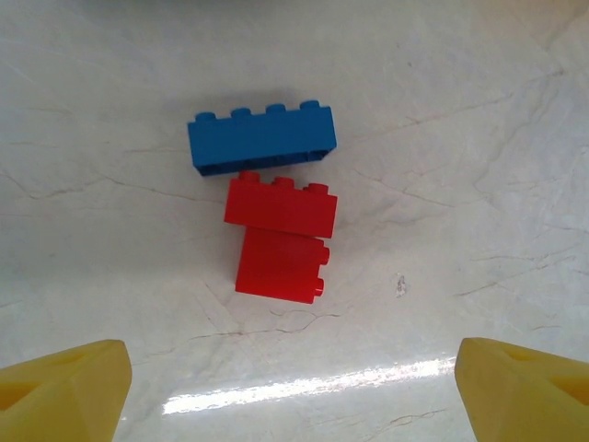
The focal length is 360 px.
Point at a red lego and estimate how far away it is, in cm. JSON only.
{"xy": [281, 208], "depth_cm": 15.8}
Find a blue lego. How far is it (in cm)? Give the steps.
Pixel: (263, 138)
Edges: (189, 146), (334, 128)
Span in pixels = √((334 − 189)² + (146 − 128)²) = 146 px
Real span ≈ 6.4 cm
Depth = focal length × real span ÷ span in pixels = 360 × 6.4 ÷ 146 = 15.8 cm
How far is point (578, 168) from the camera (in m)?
0.211
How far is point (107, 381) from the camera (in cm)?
8.3
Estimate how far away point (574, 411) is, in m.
0.058
